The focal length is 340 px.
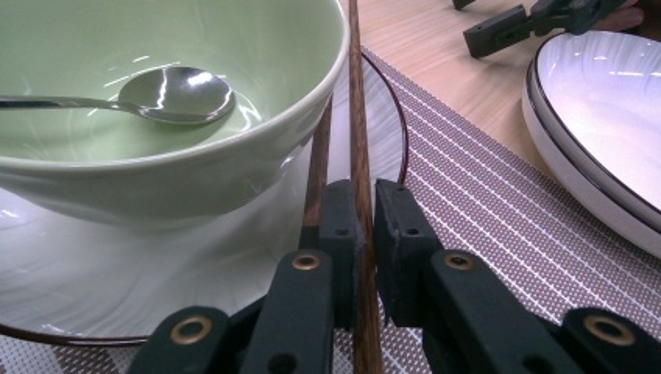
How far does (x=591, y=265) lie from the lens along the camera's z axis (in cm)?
16.0

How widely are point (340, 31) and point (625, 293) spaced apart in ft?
0.563

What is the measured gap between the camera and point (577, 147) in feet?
0.491

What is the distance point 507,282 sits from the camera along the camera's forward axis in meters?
0.148

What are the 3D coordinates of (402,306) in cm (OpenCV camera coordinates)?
(1.7, 2.8, 7.8)

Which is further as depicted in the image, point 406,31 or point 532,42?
point 532,42

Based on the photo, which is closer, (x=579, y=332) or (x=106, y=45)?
(x=579, y=332)

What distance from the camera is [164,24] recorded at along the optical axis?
0.492 ft

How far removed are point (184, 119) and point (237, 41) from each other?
4.6 cm

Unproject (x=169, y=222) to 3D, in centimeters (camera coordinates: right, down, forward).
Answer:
(-4.7, 1.0, 9.8)

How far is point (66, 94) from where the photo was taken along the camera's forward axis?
130mm

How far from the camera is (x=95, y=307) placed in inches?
4.31

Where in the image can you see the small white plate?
(117, 281)

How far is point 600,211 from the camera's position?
15.4 centimetres

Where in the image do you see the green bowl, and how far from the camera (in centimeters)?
(156, 164), 6.8 centimeters

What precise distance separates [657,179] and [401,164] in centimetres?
18.1

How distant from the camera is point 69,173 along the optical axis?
2.56 inches

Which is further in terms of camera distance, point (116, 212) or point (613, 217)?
point (613, 217)

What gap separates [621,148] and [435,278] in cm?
21.9

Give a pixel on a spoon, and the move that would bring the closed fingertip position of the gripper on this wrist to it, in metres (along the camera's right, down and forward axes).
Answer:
[175, 95], offset (-0.077, -0.047, 0.031)
